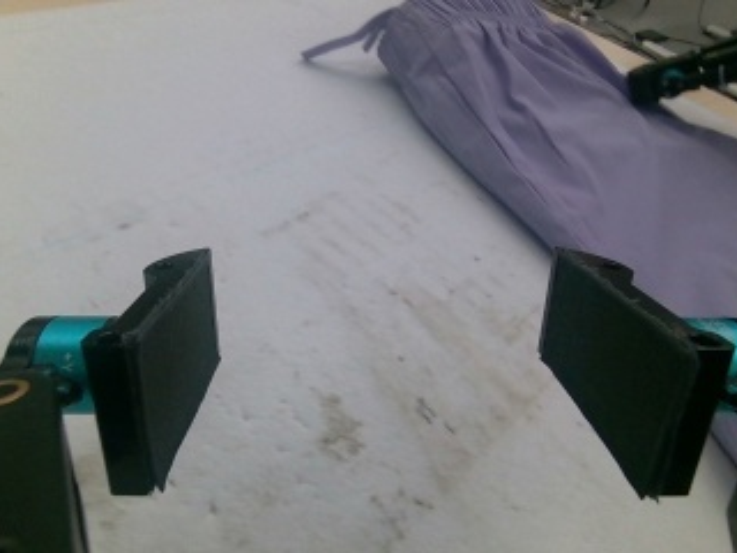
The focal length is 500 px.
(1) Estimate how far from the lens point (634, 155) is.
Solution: Point (634, 155) is at a depth of 12.5 inches.
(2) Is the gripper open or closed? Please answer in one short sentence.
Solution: The gripper is open.
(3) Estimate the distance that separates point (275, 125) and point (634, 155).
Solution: The distance separating point (275, 125) and point (634, 155) is roughly 8.6 inches.
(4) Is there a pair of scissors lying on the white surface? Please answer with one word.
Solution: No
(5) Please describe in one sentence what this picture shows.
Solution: The picture shows two black gripper jaws with teal parts above a stained white surface, with a purple garment with a gathered waistband lying at the right and part of another dark mechanical device near the upper right.
